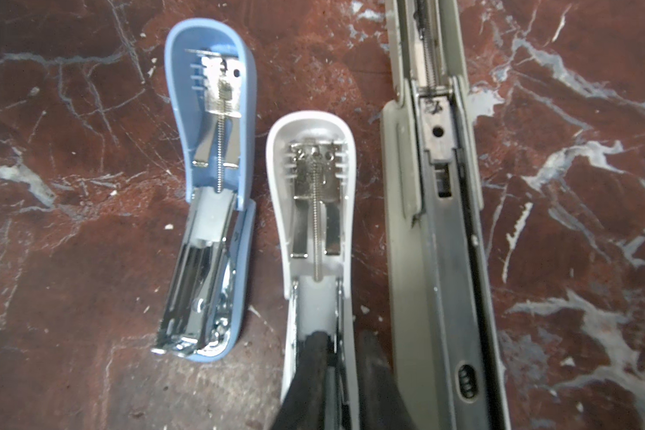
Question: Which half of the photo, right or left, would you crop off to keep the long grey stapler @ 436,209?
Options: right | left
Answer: left

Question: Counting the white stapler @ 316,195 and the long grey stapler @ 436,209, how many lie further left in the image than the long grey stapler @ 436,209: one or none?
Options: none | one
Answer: one

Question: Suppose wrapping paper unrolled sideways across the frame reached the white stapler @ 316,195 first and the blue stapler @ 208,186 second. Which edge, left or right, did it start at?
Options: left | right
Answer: right

